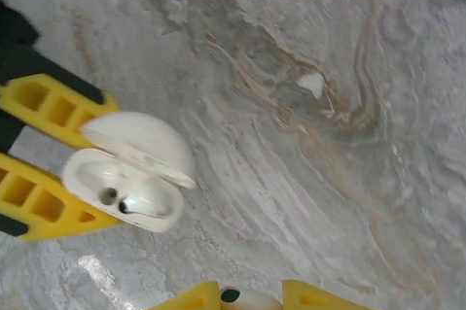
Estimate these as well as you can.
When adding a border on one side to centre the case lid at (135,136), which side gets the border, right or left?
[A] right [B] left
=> B
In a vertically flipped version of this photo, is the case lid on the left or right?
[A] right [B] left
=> B
